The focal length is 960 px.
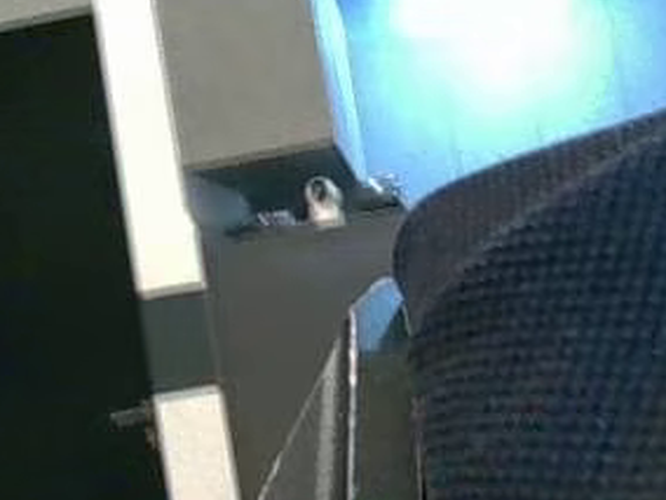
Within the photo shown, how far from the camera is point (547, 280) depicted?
6.5cm

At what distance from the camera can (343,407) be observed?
0.253 feet

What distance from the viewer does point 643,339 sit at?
62mm

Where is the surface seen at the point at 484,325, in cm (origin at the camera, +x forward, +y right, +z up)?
(6.8, 1.1, -0.5)

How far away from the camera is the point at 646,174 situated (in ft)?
0.208

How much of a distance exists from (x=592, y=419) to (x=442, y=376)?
12 mm

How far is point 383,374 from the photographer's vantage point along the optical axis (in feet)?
0.259

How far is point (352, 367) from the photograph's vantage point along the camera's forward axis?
0.263 ft

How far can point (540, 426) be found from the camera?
0.208 ft

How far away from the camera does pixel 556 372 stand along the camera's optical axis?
64 mm

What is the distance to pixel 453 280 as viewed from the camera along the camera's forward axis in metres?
0.071

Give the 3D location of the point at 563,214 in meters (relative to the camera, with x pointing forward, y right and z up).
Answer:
(0.066, 0.016, 0.002)

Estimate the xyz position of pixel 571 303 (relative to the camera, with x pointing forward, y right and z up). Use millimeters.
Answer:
(64, 16, -4)
